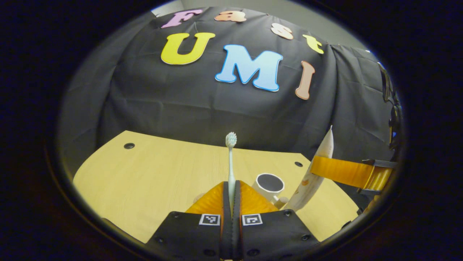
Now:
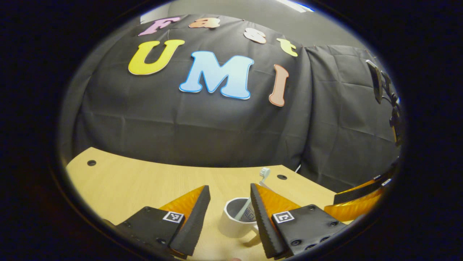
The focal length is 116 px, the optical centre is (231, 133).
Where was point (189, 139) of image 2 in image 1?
[224, 123]
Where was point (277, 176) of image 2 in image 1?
[295, 162]
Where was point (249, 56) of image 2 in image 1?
[278, 51]
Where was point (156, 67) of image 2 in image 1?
[191, 58]
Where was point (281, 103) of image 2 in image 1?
[306, 97]
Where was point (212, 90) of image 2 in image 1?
[245, 81]
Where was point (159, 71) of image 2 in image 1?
[194, 62]
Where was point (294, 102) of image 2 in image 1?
[318, 96]
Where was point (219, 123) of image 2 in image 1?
[250, 111]
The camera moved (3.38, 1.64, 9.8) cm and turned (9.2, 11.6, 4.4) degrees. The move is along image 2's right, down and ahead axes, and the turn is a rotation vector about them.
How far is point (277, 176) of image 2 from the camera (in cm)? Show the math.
Match in image 1: (295, 162)
Lens distortion: too large to triangulate
Estimated depth ≈ 54.0 cm
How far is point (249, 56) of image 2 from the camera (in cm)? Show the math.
Match in image 1: (278, 51)
Lens distortion: too large to triangulate
Estimated depth ≈ 62.2 cm
